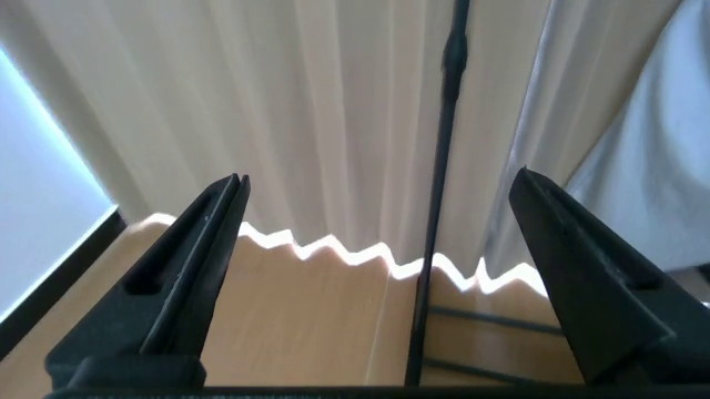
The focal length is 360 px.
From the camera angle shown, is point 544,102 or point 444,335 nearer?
point 544,102

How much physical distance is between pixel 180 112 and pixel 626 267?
1.131 m

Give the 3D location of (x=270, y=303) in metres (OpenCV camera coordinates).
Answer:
(-0.280, 0.347, 1.222)

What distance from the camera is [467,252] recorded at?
1.131 metres

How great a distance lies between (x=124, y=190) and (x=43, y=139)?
0.305m

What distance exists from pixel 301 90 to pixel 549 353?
0.986 meters

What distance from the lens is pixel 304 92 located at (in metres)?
0.927

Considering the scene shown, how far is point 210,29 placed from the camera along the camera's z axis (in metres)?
0.840

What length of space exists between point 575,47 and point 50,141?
4.833ft

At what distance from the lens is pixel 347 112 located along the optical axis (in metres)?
0.885

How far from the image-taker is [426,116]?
84.9 centimetres

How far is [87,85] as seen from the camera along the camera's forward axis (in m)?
1.070

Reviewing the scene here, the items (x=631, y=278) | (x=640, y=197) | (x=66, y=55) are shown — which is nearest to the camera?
(x=631, y=278)

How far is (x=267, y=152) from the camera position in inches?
41.92

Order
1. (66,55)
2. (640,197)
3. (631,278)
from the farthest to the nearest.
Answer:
1. (66,55)
2. (640,197)
3. (631,278)

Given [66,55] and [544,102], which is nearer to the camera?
[544,102]

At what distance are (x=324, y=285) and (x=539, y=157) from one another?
2.531 feet

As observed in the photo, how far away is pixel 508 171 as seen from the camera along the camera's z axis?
0.886 m

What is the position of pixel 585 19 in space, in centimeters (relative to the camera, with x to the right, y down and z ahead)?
(39.7, -31.0, 62.4)

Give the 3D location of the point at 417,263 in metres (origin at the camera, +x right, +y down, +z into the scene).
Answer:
(0.217, 0.216, 1.244)

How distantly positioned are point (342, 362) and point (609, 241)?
41.31 inches

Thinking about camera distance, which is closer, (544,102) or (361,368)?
(544,102)

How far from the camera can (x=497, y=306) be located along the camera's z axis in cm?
112.5
